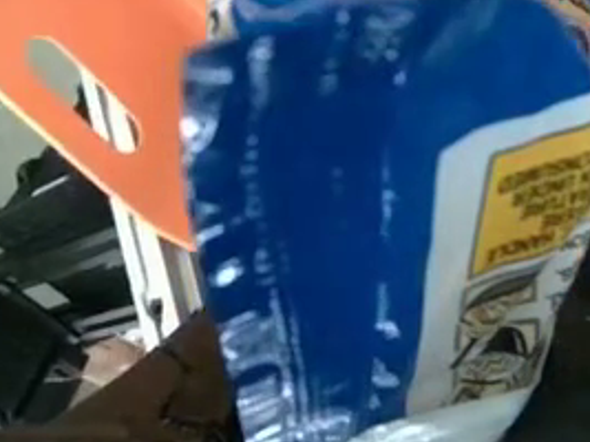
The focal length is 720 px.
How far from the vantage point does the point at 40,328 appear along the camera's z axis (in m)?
0.446

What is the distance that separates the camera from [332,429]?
0.226 feet

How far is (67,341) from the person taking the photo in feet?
1.523

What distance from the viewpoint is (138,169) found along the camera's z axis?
0.779 ft

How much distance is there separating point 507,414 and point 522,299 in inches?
0.71

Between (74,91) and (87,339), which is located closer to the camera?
(74,91)

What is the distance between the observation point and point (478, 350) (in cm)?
6.7

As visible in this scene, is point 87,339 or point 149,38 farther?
point 87,339

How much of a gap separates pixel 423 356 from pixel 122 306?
0.404 meters

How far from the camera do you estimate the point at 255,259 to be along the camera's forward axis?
0.054 metres

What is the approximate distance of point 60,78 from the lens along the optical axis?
23.5 cm

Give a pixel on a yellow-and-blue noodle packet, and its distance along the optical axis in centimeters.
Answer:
(473, 45), 4.7 centimeters

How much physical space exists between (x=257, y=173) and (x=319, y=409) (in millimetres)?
27

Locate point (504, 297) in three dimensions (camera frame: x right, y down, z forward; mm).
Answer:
(18, 7, 64)

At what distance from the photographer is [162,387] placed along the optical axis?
6.6 cm

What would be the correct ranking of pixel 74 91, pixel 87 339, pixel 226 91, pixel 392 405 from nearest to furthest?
pixel 226 91
pixel 392 405
pixel 74 91
pixel 87 339

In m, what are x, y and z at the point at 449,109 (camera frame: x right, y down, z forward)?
(0.011, -0.008, 0.050)
